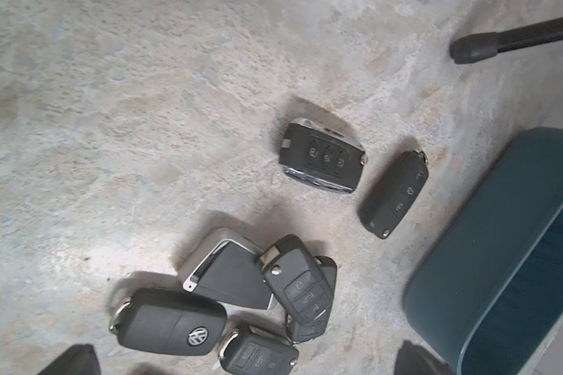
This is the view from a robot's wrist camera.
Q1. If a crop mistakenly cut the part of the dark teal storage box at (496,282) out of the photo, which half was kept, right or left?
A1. left

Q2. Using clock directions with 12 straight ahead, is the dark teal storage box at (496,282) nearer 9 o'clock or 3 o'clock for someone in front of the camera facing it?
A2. 9 o'clock

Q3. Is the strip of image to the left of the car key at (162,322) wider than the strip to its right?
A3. no

